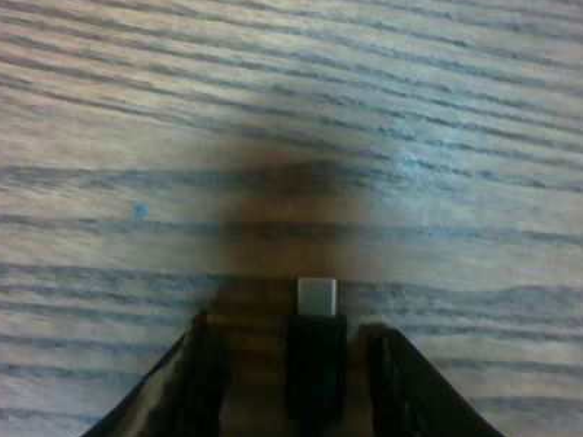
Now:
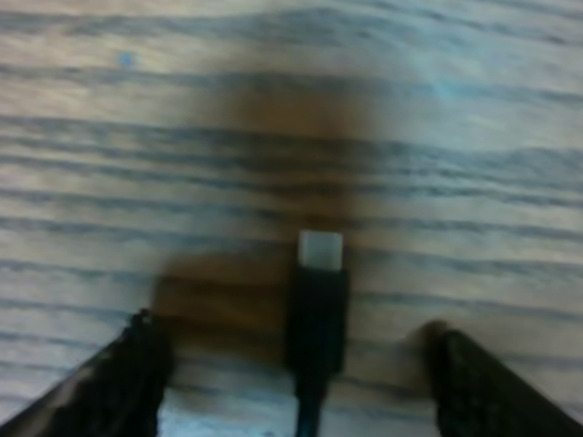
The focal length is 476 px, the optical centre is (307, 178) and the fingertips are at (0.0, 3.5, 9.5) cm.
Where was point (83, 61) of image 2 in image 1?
[98, 212]
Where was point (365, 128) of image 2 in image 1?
[364, 271]
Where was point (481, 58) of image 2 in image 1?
[470, 203]
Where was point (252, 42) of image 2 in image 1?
[256, 193]
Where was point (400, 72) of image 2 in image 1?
[395, 217]
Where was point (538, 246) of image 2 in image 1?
[536, 382]
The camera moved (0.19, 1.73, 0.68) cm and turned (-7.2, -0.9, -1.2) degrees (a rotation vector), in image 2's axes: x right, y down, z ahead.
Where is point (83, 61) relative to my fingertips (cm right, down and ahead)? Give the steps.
Match in image 1: (98, 212)
Lens distortion: small
With the camera's turn undone = (98, 212) rotated by (7.2, 0.9, 1.2) degrees = (107, 148)
Parallax in y = 148 - 61 = 87 px
Pixels from centre = 148 - 178 = -30 px
Depth = (focal length * move down - pixels from centre * move ahead) / parallax = (476 * 1.73 - (-30) * 0.68) / 87 = (823.48 - (-20.4)) / 87 = 843.88 / 87 = 9.7 cm
Right of the camera = (x - centre x) * depth / focal length = (83 - 307) * 9.7 / 476 = -4.6 cm
Down from the camera = (y - centre y) * depth / focal length = (61 - 178) * 9.7 / 476 = -2.4 cm
From the fingertips = (right, down, depth) - fingertips = (-4.6, -2.4, 9.7) - (0.0, 3.5, 9.5) = (-4.6, -5.9, 0.2) cm
Between the fingers? no
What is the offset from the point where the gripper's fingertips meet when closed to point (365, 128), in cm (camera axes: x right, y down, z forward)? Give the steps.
Match in image 1: (364, 271)
Lens distortion: small
With the camera's turn undone = (364, 271) rotated by (7.2, 0.9, 1.2) degrees = (369, 211)
Parallax in y = 211 - 128 = 83 px
Pixels from centre = 211 - 178 = 33 px
Depth = (focal length * move down - pixels from centre * move ahead) / parallax = (476 * 1.73 - 33 * 0.68) / 83 = (823.48 - 22.44) / 83 = 801.04 / 83 = 9.7 cm
Right of the camera = (x - centre x) * depth / focal length = (365 - 307) * 9.7 / 476 = 1.2 cm
Down from the camera = (y - centre y) * depth / focal length = (128 - 178) * 9.7 / 476 = -1.0 cm
From the fingertips = (right, down, depth) - fingertips = (1.2, -1.0, 9.7) - (0.0, 3.5, 9.5) = (1.2, -4.5, 0.2) cm
Between the fingers? no
